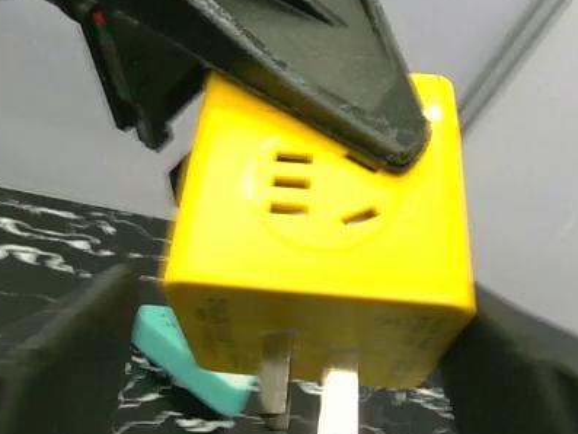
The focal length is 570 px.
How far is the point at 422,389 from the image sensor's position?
71.8 centimetres

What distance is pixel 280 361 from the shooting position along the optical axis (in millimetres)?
119

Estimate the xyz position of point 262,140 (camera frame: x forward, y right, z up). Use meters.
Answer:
(0.118, -0.005, 0.016)

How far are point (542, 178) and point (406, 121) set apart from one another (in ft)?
2.235

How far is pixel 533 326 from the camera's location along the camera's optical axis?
10.0 centimetres

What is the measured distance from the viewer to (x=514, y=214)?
0.752 m

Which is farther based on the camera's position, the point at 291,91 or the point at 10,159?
the point at 10,159

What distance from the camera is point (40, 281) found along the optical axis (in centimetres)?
55.4

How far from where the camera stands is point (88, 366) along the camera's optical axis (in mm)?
108

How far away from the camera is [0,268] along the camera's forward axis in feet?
1.779

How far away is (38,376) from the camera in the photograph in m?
0.087

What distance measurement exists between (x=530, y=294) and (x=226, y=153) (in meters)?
0.686

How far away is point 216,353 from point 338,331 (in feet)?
0.101

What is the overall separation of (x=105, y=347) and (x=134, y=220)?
0.597 m

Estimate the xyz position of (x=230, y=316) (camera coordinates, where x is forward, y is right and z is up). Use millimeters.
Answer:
(112, -11, -20)

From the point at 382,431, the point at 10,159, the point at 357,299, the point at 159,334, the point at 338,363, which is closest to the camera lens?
the point at 357,299

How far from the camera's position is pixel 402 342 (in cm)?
11.4

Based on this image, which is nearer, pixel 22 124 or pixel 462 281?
pixel 462 281

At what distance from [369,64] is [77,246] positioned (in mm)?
555

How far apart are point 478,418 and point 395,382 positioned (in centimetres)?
2.5

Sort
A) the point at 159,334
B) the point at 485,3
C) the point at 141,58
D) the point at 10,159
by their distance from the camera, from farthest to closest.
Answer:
1. the point at 485,3
2. the point at 10,159
3. the point at 159,334
4. the point at 141,58

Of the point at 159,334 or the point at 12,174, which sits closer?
the point at 159,334

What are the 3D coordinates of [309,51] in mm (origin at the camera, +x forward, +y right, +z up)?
(123, 4, 36)
